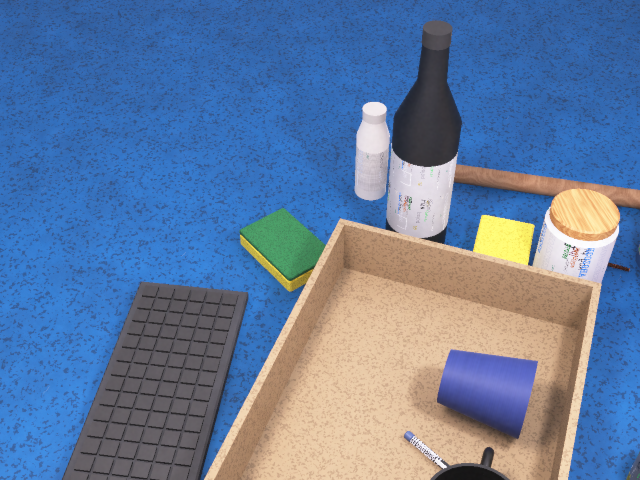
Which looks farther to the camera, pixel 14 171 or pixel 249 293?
pixel 14 171

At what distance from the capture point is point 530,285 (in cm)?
92.3

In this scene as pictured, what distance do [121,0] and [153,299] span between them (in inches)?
29.89

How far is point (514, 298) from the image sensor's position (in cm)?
94.5

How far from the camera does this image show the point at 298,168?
115.6 cm

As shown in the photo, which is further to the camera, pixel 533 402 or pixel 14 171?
pixel 14 171

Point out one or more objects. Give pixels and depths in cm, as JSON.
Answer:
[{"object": "sponge", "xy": [283, 247], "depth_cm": 100.7}, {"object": "keyboard", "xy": [161, 386], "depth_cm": 87.0}]

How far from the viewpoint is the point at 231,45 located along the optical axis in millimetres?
1389

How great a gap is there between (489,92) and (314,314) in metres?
0.547

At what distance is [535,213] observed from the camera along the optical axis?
108.8cm

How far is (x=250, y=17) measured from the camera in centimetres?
145.6

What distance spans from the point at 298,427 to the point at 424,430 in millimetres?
129

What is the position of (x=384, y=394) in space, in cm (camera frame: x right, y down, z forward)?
(6.9, 16.4, 87.9)

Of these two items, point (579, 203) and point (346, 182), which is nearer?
point (579, 203)

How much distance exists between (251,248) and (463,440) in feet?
1.153

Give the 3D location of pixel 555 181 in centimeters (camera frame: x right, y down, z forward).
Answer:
(31.2, -7.7, 109.5)

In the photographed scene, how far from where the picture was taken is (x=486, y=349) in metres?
0.922

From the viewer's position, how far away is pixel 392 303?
0.971 m
